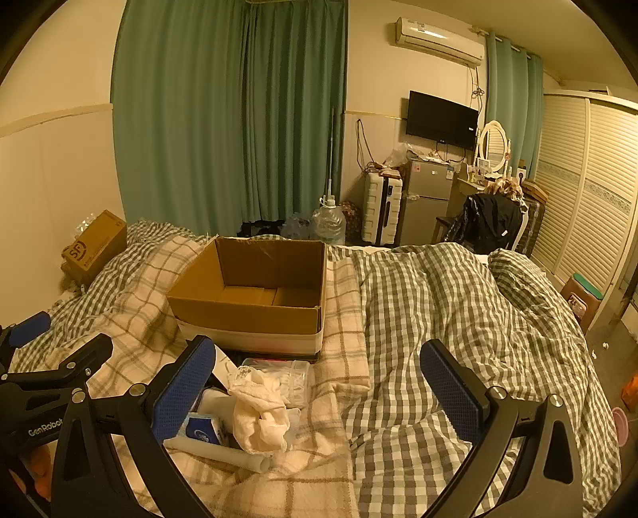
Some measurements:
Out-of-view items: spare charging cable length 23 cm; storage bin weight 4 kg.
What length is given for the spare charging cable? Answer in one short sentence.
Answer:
The spare charging cable is 23 cm long.
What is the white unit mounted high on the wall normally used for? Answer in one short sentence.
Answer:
It is an air conditioner, normally used to cool or heat the room.
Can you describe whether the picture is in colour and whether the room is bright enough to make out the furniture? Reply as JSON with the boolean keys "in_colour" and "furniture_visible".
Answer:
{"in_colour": true, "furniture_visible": true}
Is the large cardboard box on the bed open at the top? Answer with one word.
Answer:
Yes
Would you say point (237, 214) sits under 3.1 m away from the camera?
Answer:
yes
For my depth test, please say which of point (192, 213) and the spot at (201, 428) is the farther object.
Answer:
point (192, 213)
